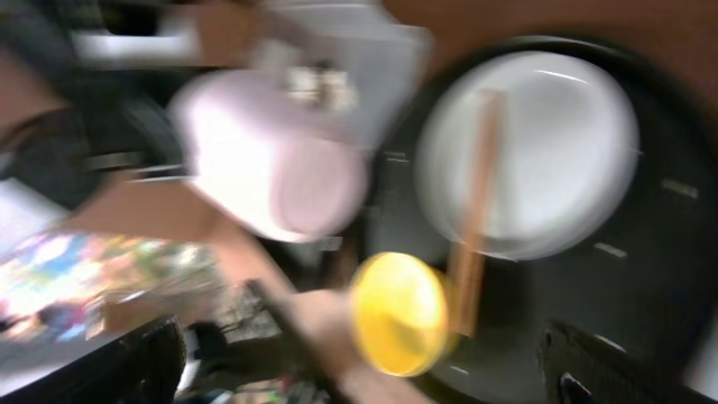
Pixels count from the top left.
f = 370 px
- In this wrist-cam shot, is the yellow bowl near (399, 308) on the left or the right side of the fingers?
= right
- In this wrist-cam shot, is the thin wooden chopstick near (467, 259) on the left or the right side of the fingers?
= right
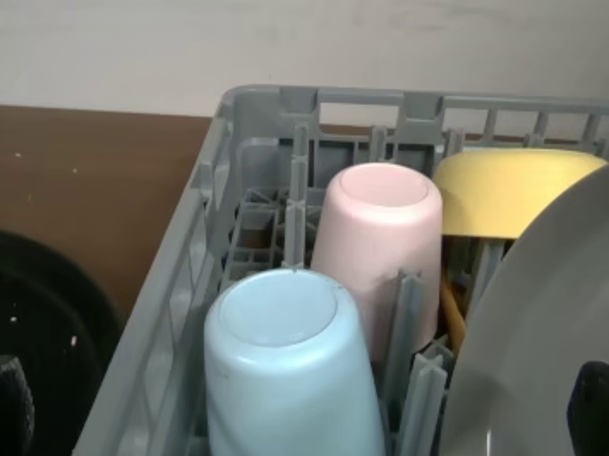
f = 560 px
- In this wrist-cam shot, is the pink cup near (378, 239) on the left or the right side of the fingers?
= right
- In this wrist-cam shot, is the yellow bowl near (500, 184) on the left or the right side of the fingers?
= right
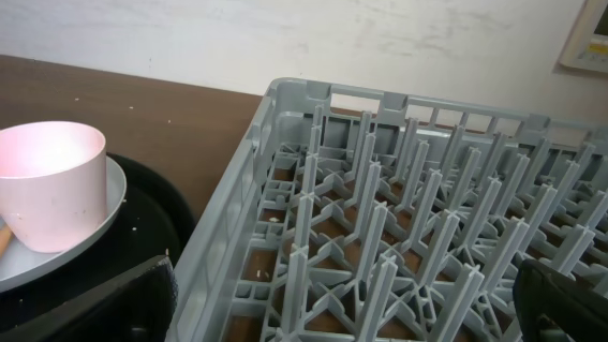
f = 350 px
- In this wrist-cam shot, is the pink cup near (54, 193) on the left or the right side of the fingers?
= left
